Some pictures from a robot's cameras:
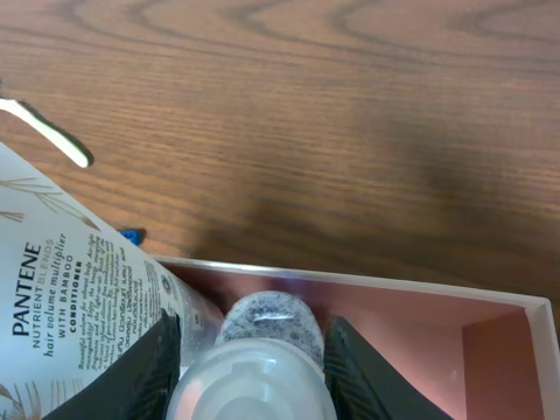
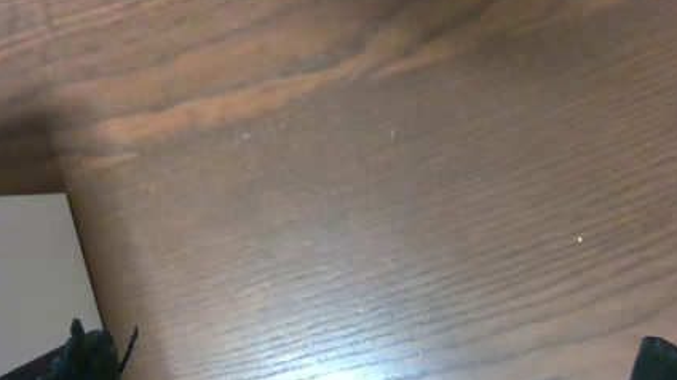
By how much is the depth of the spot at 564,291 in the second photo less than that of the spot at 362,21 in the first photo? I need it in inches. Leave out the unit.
2.8
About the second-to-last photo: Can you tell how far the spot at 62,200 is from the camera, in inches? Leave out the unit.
3.9
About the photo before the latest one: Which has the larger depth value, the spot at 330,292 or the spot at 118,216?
spot at 118,216
